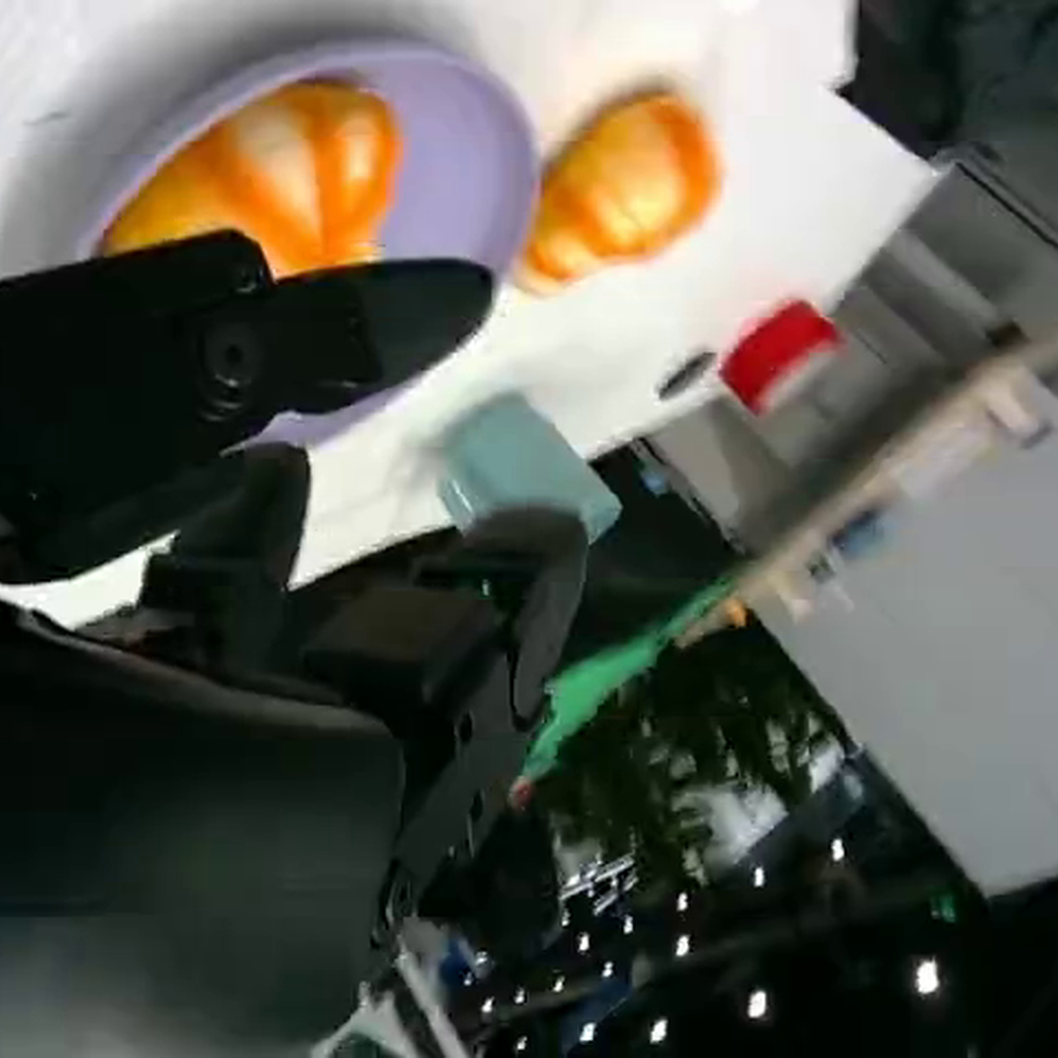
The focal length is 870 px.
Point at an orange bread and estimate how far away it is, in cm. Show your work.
Position in the image: (620, 181)
Opposite edges: (585, 123), (632, 260)
Apparent size = sqrt((632 - 585)^2 + (260 - 123)^2) = 145 px
Real size ≈ 6.1 cm
Depth = focal length * real size / apparent size = 870 * 6.1 / 145 = 36.6 cm
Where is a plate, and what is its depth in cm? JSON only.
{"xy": [477, 155], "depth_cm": 31.2}
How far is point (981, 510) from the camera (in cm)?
211.3
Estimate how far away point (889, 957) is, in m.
4.234
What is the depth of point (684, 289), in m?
0.561
